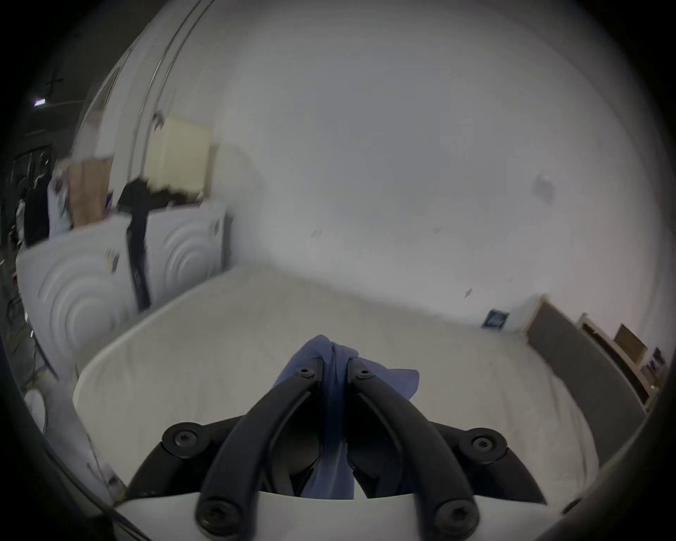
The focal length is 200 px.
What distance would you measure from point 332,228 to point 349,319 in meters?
0.529

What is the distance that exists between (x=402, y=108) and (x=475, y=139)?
44.6cm

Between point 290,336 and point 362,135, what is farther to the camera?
point 362,135

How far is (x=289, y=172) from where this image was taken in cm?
108.0

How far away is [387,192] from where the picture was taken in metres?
1.007

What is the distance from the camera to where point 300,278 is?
1182mm

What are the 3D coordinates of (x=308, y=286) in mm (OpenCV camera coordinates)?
(-162, 82, 1107)

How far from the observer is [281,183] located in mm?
1111

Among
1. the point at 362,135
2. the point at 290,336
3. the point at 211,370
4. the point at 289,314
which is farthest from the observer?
the point at 362,135

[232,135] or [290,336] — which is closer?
[290,336]

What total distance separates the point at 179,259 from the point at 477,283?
168.5 centimetres

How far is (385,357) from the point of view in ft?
2.298

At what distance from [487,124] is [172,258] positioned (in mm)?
1867

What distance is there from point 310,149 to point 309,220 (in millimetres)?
424

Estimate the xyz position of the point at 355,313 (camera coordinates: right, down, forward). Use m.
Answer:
(0.085, 0.204, 0.955)

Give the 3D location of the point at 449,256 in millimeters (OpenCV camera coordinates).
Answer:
(635, -85, 1029)

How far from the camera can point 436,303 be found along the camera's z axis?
1.122 meters

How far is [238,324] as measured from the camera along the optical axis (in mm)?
672

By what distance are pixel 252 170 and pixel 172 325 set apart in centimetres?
102.7

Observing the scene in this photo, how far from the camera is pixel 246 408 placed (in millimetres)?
396

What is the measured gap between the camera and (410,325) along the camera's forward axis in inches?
37.74

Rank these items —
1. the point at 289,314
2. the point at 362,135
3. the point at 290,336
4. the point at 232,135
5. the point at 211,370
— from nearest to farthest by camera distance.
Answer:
the point at 211,370, the point at 290,336, the point at 289,314, the point at 362,135, the point at 232,135
